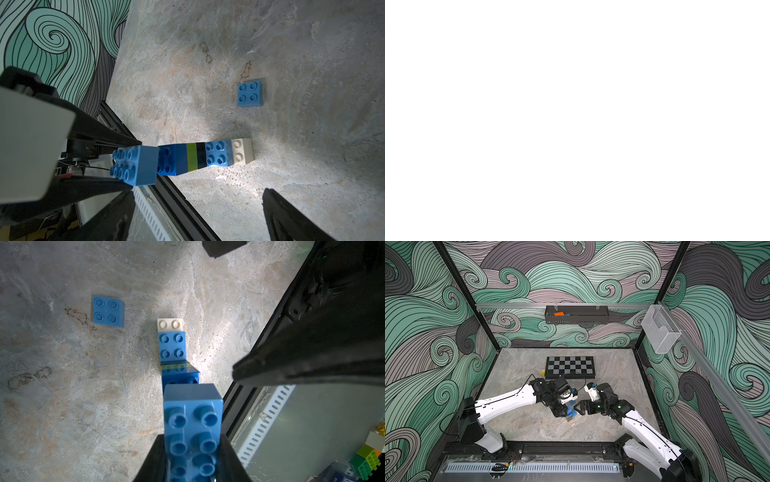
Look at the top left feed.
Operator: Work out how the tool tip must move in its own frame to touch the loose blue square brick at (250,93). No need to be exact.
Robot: Move the gripper 76 millimetres to the right, 31 millimetres up and 128 millimetres forward.
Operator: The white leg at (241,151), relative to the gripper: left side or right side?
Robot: Right, judging by the image.
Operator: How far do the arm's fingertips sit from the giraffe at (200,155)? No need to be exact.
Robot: The giraffe at (200,155) is 86 millimetres away.
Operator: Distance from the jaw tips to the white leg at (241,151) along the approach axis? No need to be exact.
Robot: 80 millimetres forward.
